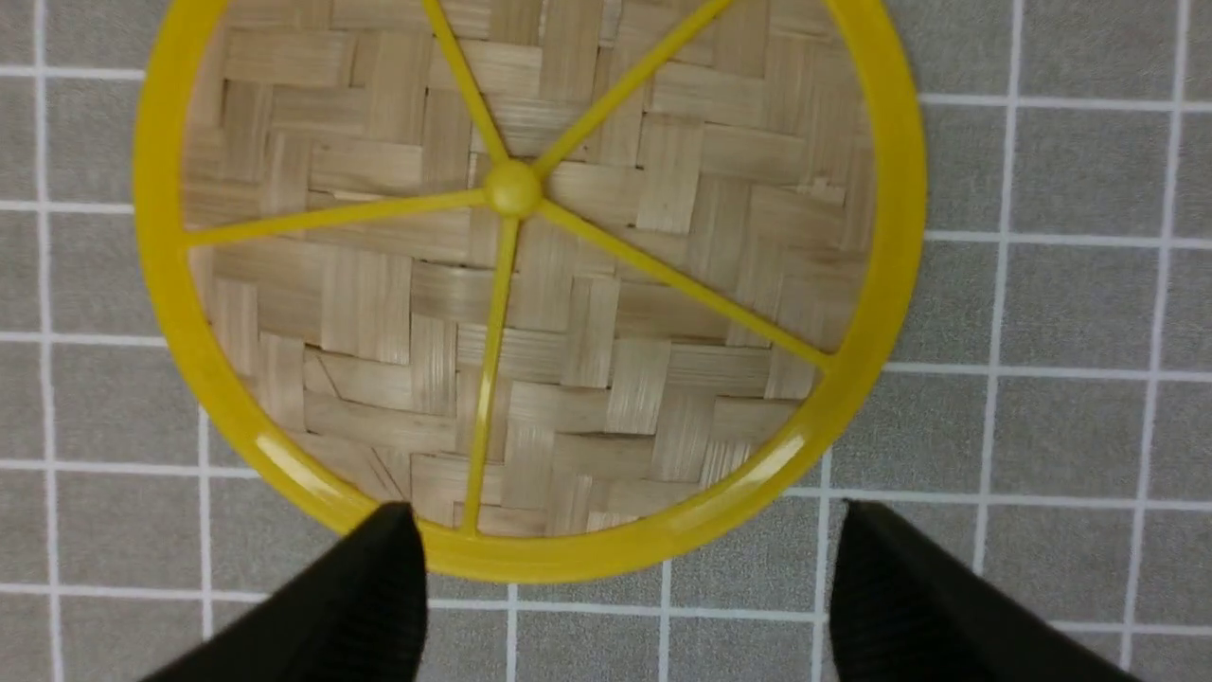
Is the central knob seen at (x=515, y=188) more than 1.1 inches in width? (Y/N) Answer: N
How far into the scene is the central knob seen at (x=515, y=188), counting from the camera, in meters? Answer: Approximately 0.20 meters
